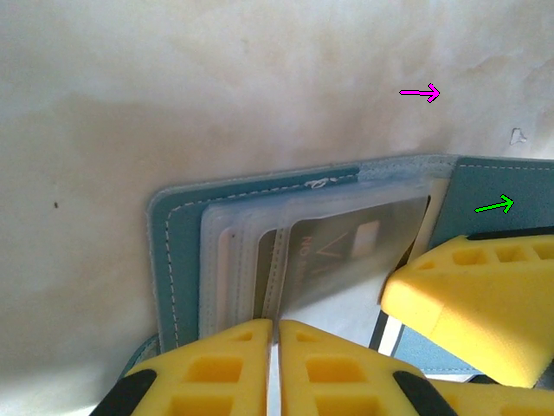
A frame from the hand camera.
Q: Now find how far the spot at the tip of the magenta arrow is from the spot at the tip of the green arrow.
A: 55 mm
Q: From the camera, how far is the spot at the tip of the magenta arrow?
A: 107 mm
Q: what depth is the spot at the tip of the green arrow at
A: 128 mm
